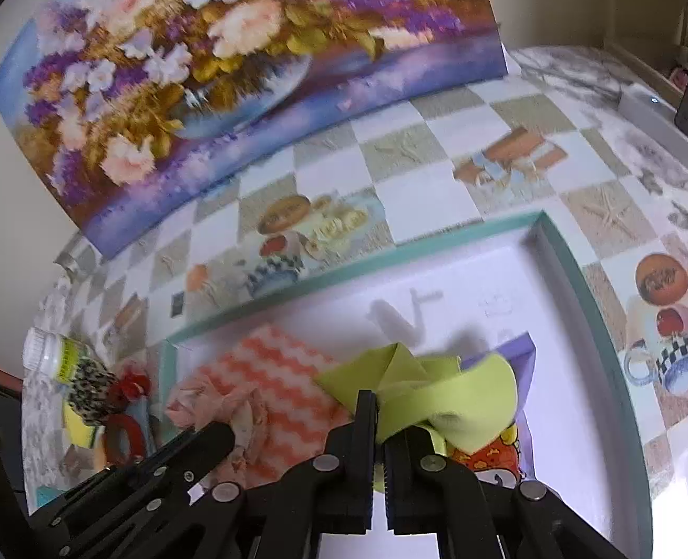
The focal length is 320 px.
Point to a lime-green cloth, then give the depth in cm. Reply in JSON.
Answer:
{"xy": [452, 390], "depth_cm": 9.6}

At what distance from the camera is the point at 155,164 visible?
323 mm

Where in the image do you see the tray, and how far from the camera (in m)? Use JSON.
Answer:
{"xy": [578, 285], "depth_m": 0.145}

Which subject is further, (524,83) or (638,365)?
(524,83)

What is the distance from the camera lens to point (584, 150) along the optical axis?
205mm

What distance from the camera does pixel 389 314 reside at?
0.202 m

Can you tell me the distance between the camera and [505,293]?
180mm

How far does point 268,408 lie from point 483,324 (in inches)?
5.34

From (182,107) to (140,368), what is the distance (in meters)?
0.277

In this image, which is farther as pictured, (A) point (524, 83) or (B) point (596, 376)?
(A) point (524, 83)

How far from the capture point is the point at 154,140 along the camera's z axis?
0.303 meters

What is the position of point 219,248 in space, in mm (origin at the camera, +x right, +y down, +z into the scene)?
(-120, -31, 296)

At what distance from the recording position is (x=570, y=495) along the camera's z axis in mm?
113

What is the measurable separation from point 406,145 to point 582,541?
28.9 centimetres

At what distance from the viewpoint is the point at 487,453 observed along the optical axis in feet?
0.370

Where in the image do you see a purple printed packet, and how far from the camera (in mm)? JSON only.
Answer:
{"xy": [524, 357], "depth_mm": 129}

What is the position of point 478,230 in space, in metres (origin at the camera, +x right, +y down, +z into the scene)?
(0.079, -0.030, 0.179)

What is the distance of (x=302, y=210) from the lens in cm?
27.5

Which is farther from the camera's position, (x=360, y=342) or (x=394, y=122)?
(x=394, y=122)

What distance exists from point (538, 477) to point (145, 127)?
1.533ft
